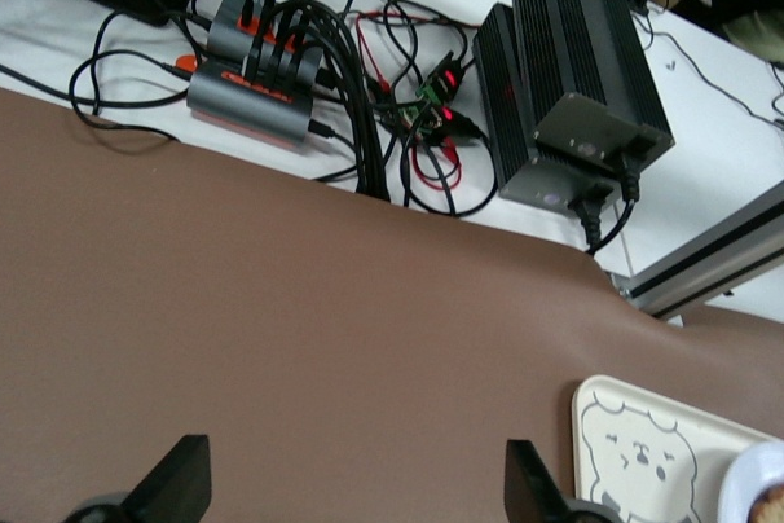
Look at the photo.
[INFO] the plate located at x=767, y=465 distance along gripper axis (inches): 8.5
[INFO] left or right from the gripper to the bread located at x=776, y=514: right
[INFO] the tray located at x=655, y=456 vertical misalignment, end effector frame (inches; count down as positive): 3.9
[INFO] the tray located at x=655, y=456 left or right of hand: right
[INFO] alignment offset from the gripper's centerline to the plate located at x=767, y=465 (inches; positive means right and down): (12.0, 4.1)
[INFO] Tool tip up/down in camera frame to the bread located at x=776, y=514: down
